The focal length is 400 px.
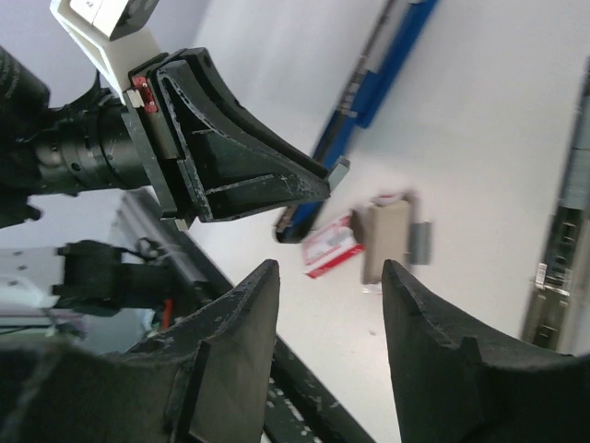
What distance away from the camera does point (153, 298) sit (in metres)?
0.566

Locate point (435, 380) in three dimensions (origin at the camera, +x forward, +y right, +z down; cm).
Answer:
(7.1, 2.6, 2.9)

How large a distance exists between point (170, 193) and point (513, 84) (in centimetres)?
25.0

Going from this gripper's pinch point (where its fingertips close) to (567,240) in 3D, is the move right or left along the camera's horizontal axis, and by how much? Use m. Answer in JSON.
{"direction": "right", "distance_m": 0.139}

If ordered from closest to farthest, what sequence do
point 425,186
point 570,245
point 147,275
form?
point 570,245 < point 425,186 < point 147,275

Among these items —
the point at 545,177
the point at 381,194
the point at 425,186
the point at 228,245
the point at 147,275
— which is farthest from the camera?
the point at 147,275

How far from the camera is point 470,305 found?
10.51 inches

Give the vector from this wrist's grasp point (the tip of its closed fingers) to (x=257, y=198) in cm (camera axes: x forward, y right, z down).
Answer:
(12.2, -3.8, -3.2)

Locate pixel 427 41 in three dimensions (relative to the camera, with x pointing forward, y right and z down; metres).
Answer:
(0.339, 0.117, -0.159)

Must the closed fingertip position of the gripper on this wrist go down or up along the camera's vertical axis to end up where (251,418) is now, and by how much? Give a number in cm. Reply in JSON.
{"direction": "down", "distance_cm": 3.0}

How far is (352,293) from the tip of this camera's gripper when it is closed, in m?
0.209

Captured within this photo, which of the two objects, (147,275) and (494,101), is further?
(147,275)

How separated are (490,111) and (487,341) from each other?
259 mm

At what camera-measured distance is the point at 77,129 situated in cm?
25.3

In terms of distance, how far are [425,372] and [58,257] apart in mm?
527

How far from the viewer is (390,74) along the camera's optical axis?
35.7 centimetres

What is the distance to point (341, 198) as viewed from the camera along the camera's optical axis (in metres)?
0.381

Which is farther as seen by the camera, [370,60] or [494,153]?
[370,60]

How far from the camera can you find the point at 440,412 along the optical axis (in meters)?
0.067

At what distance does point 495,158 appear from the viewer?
0.272 m

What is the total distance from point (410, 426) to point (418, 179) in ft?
0.830

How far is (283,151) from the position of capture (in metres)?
0.266

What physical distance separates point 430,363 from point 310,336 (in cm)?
31.4

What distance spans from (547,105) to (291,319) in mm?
290

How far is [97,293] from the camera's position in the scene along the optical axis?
0.499 metres

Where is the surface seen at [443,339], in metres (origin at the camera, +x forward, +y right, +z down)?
(0.075, 0.029, 0.023)

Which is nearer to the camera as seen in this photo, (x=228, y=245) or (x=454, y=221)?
(x=454, y=221)
